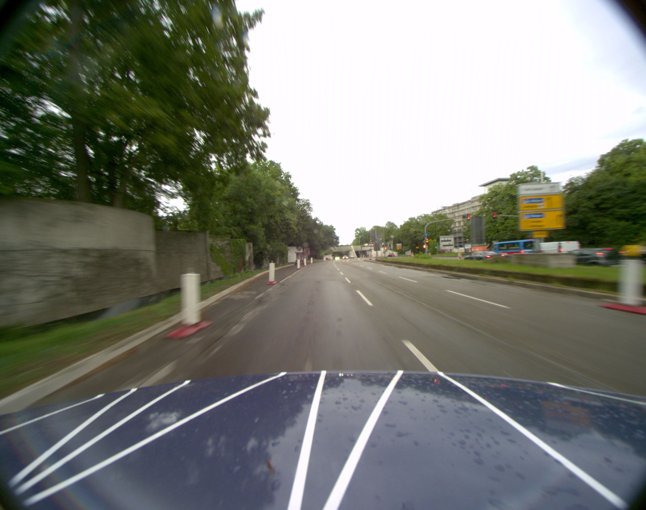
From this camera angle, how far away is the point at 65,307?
6841mm

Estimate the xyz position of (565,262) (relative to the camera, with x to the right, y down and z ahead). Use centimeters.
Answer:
(1157, 24, 1091)

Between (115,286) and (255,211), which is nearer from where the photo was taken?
(115,286)

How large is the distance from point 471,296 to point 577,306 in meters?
2.70

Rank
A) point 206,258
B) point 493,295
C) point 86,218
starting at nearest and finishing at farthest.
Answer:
point 86,218 < point 493,295 < point 206,258

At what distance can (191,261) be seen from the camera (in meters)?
15.0

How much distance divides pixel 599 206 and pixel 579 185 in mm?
3536

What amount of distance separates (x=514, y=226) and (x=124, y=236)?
196 ft

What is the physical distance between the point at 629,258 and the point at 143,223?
15.2 m

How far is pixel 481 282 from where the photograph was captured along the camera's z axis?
1233 centimetres

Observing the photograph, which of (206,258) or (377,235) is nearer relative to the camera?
(206,258)

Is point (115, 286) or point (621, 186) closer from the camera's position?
point (115, 286)

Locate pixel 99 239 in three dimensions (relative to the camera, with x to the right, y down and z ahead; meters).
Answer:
(-7.46, -0.59, 7.54)

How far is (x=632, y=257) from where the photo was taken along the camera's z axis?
551 centimetres

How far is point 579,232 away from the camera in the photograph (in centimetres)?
2781

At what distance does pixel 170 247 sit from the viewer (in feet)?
46.3

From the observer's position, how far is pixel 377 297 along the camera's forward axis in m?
8.85

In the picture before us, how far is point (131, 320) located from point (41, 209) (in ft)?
14.2

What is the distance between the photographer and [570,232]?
94.0 ft

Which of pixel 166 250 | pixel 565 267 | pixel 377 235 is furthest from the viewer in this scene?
pixel 377 235

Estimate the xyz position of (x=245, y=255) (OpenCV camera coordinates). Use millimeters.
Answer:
(-8656, -195, 24977)

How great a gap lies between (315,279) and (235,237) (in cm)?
1256

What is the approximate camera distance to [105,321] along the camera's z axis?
645 centimetres
